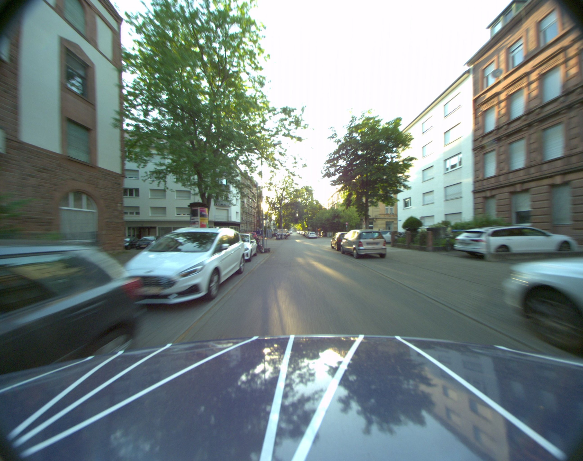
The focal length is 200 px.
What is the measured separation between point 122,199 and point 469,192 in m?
27.3

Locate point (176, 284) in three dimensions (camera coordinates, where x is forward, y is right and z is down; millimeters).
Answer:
(3889, -2203, 972)

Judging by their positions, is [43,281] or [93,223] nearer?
[43,281]

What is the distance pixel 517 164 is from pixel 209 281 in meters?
20.8

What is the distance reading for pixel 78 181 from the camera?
11089 mm

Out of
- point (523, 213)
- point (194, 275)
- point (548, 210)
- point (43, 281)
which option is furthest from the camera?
point (523, 213)

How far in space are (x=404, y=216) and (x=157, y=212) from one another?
120 ft

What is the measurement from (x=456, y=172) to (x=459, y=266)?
15.2m

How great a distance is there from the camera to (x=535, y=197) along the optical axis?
1289cm

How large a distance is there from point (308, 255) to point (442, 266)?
24.2 feet

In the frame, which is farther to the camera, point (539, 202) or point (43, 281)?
point (539, 202)

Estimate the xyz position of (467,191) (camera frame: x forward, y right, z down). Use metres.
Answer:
(18.02, 15.39, -3.63)

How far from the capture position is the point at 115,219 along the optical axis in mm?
13329

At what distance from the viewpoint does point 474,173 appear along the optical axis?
56.9ft

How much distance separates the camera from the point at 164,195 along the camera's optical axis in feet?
105

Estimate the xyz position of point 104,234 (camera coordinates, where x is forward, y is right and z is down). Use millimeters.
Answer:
(12482, -11487, 101)

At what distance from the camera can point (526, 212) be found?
14250 millimetres

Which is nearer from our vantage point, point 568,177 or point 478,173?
point 568,177

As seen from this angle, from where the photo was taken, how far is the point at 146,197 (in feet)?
102

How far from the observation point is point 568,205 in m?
11.7

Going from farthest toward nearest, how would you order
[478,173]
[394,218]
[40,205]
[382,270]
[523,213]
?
1. [394,218]
2. [478,173]
3. [523,213]
4. [40,205]
5. [382,270]

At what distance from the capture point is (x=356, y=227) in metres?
50.1

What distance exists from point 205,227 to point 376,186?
14.7 metres
